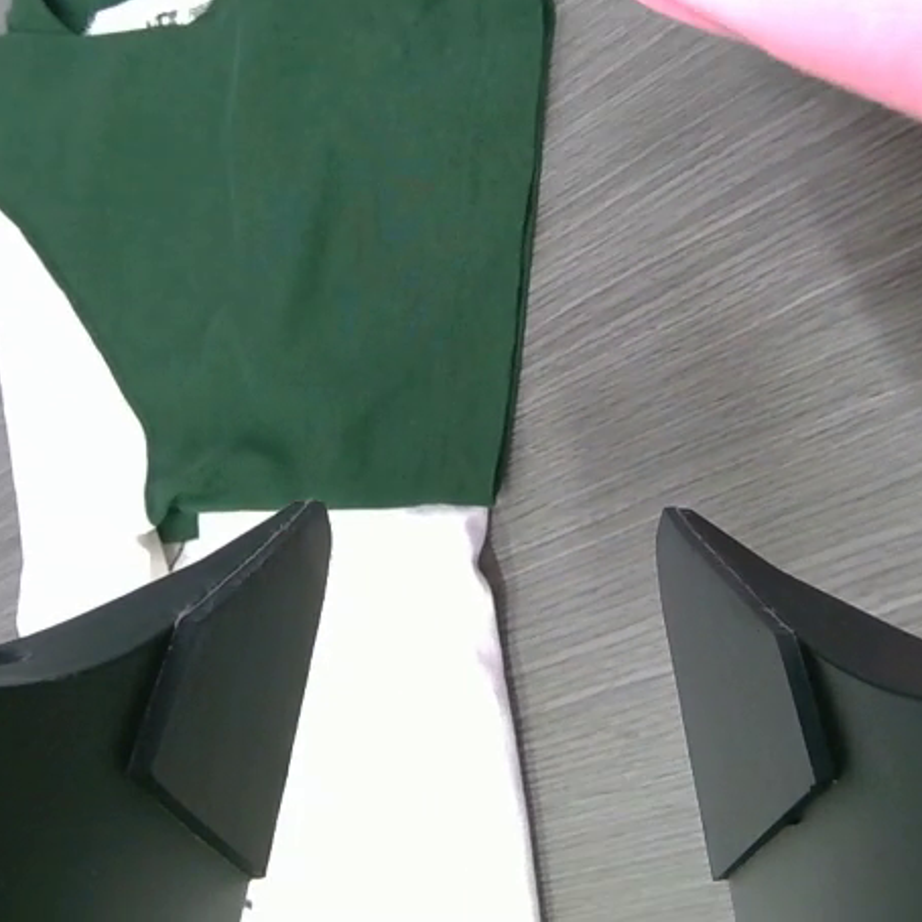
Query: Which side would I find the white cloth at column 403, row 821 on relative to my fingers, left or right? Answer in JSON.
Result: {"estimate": "left"}
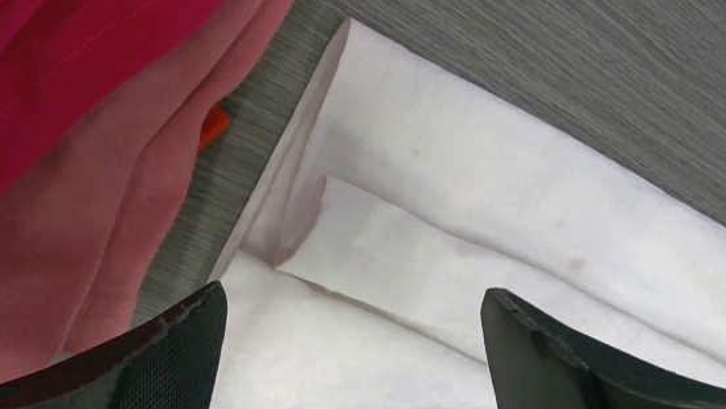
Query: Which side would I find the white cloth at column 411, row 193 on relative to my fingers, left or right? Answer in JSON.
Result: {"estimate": "right"}
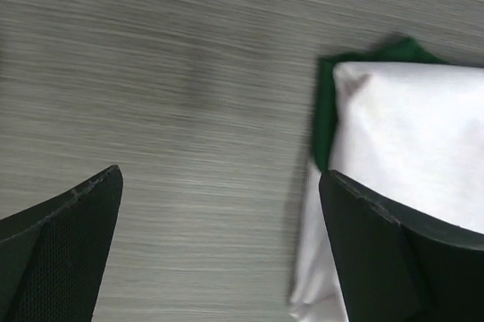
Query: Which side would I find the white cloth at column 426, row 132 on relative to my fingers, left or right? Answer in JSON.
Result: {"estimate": "right"}
